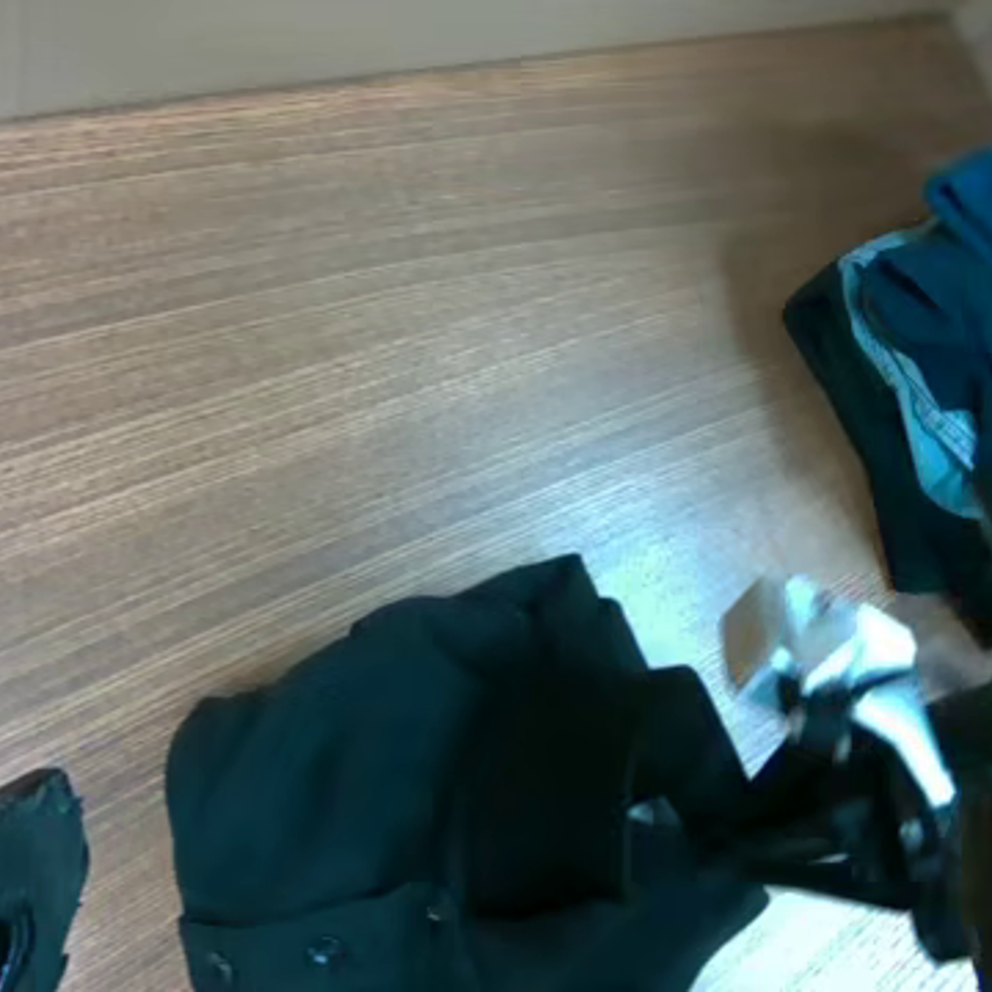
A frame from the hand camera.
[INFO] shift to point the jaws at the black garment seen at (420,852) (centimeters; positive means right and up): -3.8, -20.0
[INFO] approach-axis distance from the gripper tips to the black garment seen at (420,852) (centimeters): 17.6
